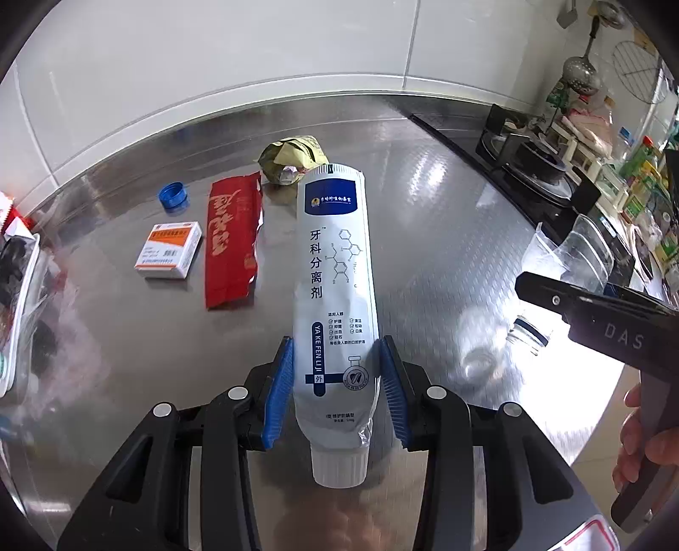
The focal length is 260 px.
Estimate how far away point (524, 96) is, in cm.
41.6
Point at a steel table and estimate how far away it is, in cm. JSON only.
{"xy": [445, 236], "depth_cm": 22.4}
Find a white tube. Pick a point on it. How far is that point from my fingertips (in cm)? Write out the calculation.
Where the fingertips would meet: pixel (336, 346), depth ≈ 13.1 cm
White tube: pixel (334, 271), depth ≈ 11.3 cm
Ahead = object depth − fingertip depth = 11.3 − 13.1 = -1.8 cm
Right of the fingertips ≈ -0.1 cm
Down from the fingertips ≈ -3.8 cm
Straight-line distance = √(ahead² + right² + down²) = √((-1.8)² + (-0.1)² + (-3.8)²) = 4.2 cm
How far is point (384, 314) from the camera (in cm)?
17.8
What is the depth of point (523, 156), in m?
0.294
